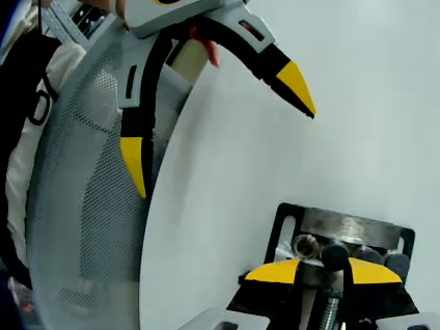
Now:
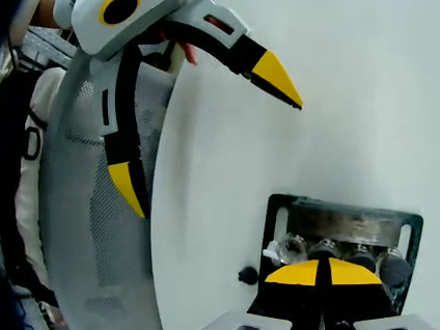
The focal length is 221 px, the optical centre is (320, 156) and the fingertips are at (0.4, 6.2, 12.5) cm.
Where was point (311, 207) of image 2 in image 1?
[321, 211]
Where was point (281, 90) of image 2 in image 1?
[299, 98]
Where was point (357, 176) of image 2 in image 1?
[358, 188]
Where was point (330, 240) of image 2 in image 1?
[339, 241]
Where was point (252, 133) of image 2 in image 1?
[264, 141]
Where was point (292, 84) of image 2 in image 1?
[309, 94]
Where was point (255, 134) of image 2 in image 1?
[267, 142]
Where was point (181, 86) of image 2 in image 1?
[196, 91]
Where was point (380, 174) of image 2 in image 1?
[378, 190]
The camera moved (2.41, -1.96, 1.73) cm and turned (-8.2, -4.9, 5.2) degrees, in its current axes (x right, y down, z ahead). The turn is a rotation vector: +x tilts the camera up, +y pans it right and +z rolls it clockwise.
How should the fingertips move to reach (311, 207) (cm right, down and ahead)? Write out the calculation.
Match in image 1: (321, 211)
Lens distortion: small
Without the rotation = (321, 211) rotated by (8.2, 4.9, -5.2) degrees = (343, 177)
Disparity in x = 343 − 311 = 32 px
Pixels from centre = 343 − 320 = 23 px
Depth = (focal length × move right − pixels from centre × move ahead) ÷ disparity = (221 × 2.41 − 23 × 1.73) ÷ 32 = (532.61 − 39.79) ÷ 32 = 492.82 ÷ 32 = 15.4 cm
Right of the camera = (x − centre x) × depth ÷ focal length = (311 − 320) × 15.4 ÷ 221 = -0.6 cm
Down from the camera = (y − centre y) × depth ÷ focal length = (207 − 156) × 15.4 ÷ 221 = 3.6 cm
Offset = (right, down, depth) − fingertips = (-0.6, 3.6, 15.4) − (0.4, 6.2, 12.5) = (-1.0, -2.6, 2.9) cm
Between the fingers? no
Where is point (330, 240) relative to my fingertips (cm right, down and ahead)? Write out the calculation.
Match in image 1: (339, 241)
Lens distortion: small
Without the rotation = (339, 241) rotated by (8.2, 4.9, -5.2) degrees = (363, 204)
Disparity in y = 204 − 240 = -36 px
Pixels from centre = 204 − 156 = 48 px
Depth = (focal length × move down − pixels from centre × move ahead) ÷ disparity = (221 × (-1.96) − 48 × 1.73) ÷ (-36) = (-433.16 − 83.04) ÷ (-36) = -516.2 ÷ (-36) = 14.3 cm
Right of the camera ≈ 0.7 cm
Down from the camera ≈ 5.7 cm
Offset = (right, down, depth) − fingertips = (0.7, 5.7, 14.3) − (0.4, 6.2, 12.5) = (0.3, -0.5, 1.8) cm
Between the fingers? no
